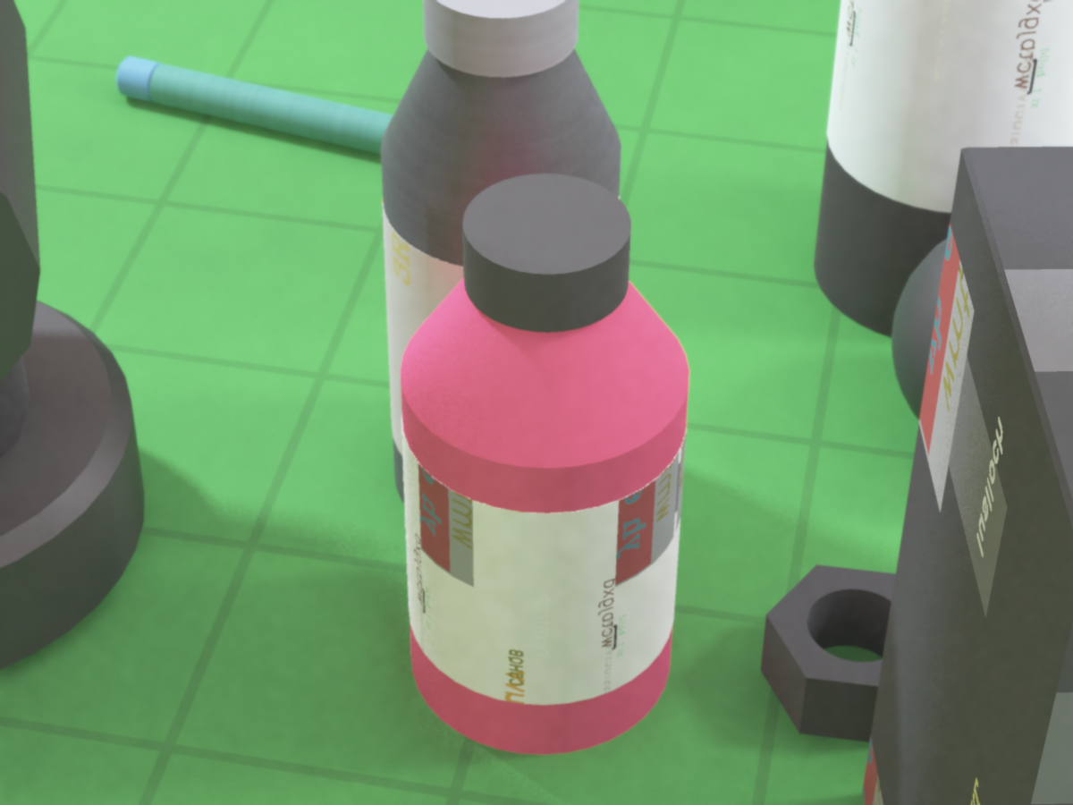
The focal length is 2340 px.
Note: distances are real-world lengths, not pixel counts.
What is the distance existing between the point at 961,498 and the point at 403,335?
0.16m

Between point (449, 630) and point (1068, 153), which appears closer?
point (1068, 153)

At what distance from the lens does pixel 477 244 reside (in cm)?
41.1

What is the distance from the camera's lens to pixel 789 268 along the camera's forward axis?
1.936ft

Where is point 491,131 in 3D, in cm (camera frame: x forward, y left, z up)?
(45.0, 0.9, 5.2)

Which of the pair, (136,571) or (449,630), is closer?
(449,630)

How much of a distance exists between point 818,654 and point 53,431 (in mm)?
165

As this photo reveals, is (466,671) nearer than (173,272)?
Yes

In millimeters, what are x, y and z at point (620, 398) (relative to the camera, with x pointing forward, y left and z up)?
(420, -15, 1)

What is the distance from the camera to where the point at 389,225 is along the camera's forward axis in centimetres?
47.5

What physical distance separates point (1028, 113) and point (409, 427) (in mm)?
176

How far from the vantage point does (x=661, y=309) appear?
0.58 m

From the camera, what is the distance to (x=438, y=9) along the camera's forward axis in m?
0.44

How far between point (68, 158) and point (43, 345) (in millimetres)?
127

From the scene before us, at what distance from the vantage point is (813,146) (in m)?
0.63

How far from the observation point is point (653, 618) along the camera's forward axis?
0.46 meters

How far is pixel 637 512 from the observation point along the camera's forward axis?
433mm
